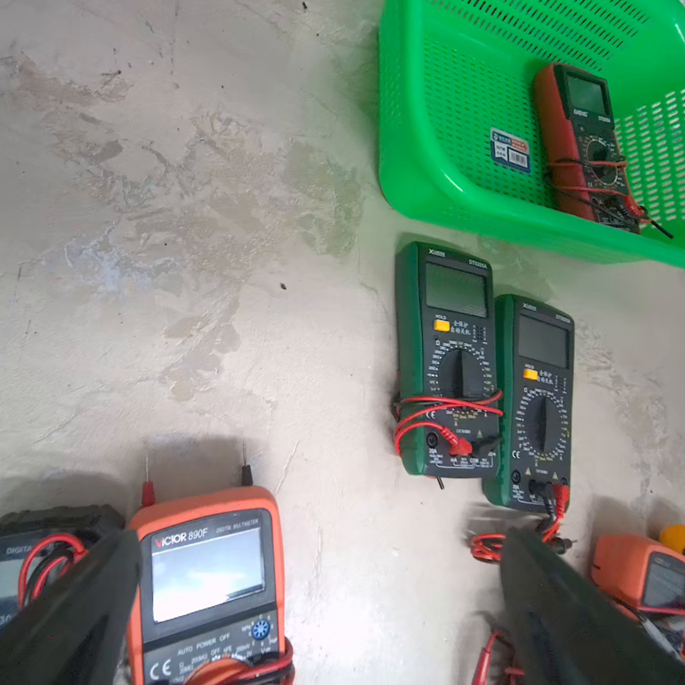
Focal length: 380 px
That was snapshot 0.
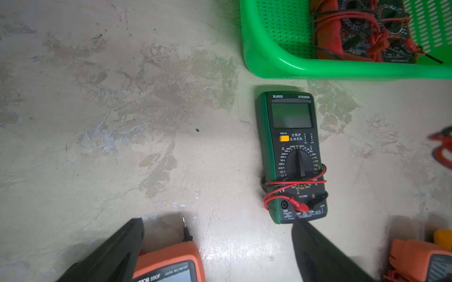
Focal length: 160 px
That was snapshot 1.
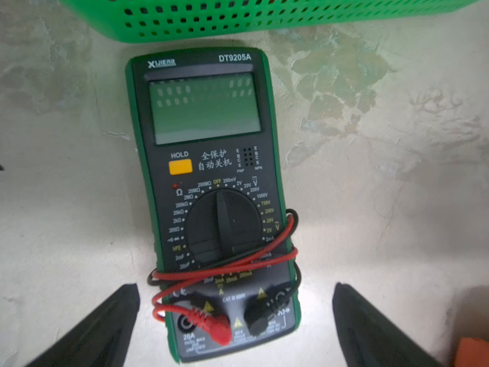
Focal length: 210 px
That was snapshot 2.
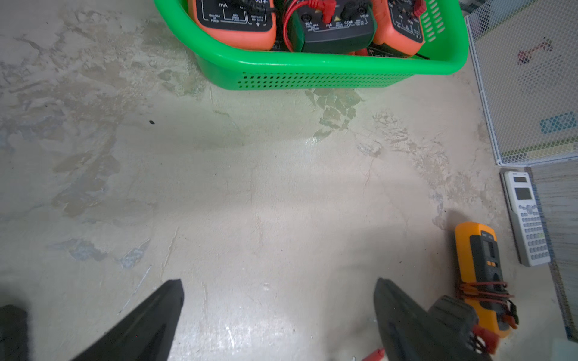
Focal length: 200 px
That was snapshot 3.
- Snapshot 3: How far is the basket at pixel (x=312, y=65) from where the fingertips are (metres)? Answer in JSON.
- {"value_m": 0.160}
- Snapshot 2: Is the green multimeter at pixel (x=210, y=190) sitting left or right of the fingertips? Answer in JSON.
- {"value": "left"}
